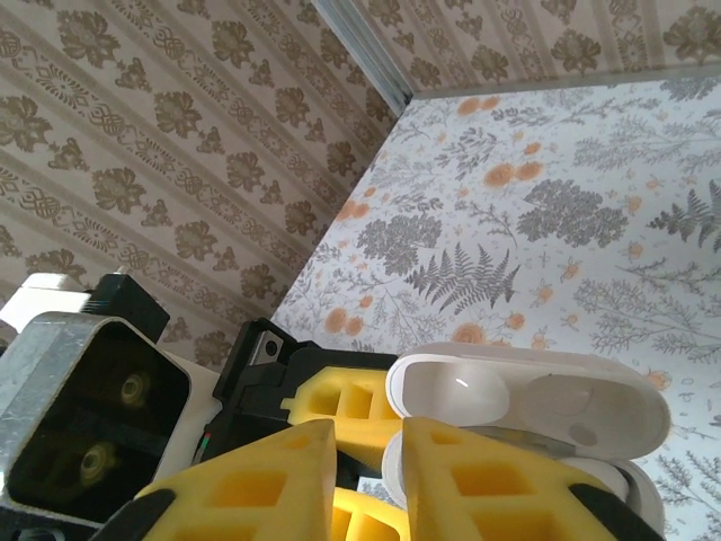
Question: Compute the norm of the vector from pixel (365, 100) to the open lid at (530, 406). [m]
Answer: 0.839

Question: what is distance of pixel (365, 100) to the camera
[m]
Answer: 0.855

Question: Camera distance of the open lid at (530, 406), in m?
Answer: 0.097

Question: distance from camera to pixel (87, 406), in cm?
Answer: 10.0

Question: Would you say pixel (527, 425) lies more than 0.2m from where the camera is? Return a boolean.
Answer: False

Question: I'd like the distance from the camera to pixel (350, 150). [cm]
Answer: 86.1

